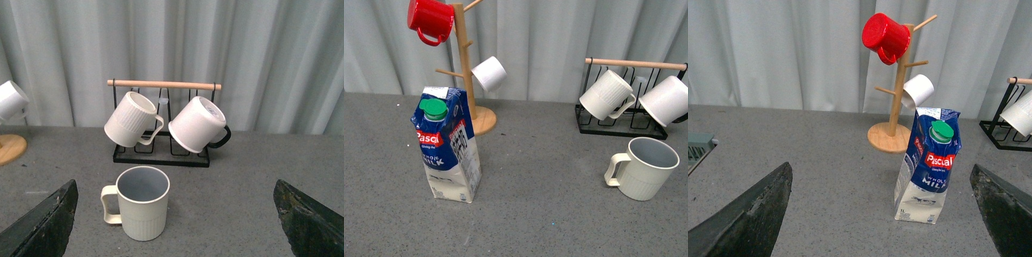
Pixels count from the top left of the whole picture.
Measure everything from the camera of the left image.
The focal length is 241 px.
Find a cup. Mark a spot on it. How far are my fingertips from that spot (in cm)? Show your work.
Where the fingertips would meet: pixel (170, 186), depth ≈ 10.0 cm
Cup: pixel (141, 202), depth ≈ 34.0 cm
Forward = object depth - fingertip depth = 34.0 - 10.0 = 24.0 cm
Right of the fingertips ≈ -2.3 cm
Down from the fingertips ≈ 7.7 cm
Distance = √(forward² + right² + down²) = √(24.0² + (-2.3)² + 7.7²) = 25.3 cm
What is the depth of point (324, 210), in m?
0.077
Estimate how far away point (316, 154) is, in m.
0.611
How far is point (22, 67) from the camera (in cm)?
62.8
